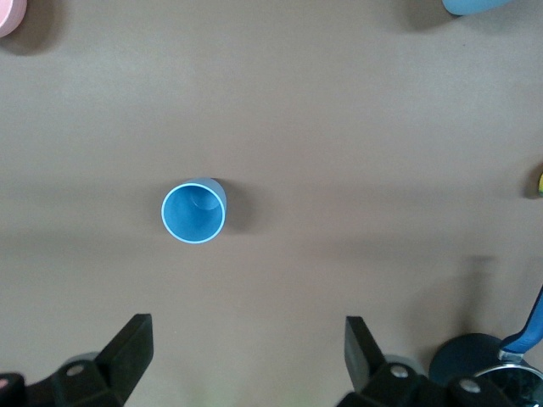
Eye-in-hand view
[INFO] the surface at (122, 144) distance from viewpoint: 493 mm
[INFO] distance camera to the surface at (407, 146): 495 mm
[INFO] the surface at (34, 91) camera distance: 473 mm
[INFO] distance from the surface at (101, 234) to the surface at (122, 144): 153 mm
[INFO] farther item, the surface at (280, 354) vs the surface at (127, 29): The surface at (280, 354)
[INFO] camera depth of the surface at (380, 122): 486 mm
